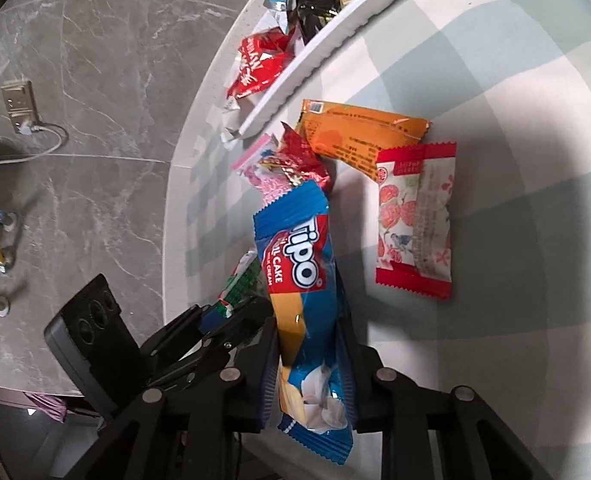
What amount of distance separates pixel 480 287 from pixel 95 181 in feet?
2.412

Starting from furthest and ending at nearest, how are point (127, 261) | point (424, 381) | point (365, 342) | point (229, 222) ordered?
1. point (127, 261)
2. point (229, 222)
3. point (365, 342)
4. point (424, 381)

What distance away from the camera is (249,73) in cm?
21.3

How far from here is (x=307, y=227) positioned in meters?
0.114

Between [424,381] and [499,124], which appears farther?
[424,381]

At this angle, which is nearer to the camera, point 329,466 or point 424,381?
point 424,381

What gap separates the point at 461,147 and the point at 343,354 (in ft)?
0.340

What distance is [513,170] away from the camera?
0.076 metres

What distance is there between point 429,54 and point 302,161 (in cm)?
10.5

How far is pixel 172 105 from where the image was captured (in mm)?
440

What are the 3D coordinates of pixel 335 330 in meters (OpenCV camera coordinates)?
(0.017, 0.040, 0.110)

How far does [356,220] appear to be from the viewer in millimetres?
150

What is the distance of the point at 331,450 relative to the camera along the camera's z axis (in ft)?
0.311

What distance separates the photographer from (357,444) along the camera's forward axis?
12.6cm

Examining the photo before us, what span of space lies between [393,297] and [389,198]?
49 millimetres

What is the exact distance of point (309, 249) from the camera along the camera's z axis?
110 millimetres

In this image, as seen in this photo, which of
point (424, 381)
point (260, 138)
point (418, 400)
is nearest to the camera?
point (418, 400)

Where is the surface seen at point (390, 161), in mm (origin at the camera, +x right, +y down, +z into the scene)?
(45, -39, 118)

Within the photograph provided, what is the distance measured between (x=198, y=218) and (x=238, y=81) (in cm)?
29.8

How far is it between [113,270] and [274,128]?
1.641 ft

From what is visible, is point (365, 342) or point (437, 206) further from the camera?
point (365, 342)

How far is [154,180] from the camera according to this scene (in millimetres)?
601

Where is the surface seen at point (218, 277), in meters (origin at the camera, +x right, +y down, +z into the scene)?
(-0.107, 0.051, 0.352)
